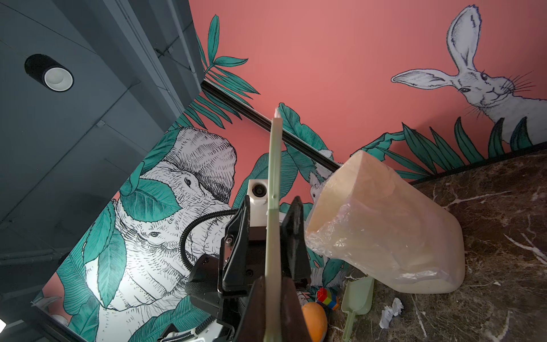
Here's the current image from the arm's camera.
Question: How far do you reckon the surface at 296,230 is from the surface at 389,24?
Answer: About 441 mm, straight-line.

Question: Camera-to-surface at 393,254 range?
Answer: The depth is 335 mm.

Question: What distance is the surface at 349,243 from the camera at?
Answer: Roughly 350 mm from the viewpoint.

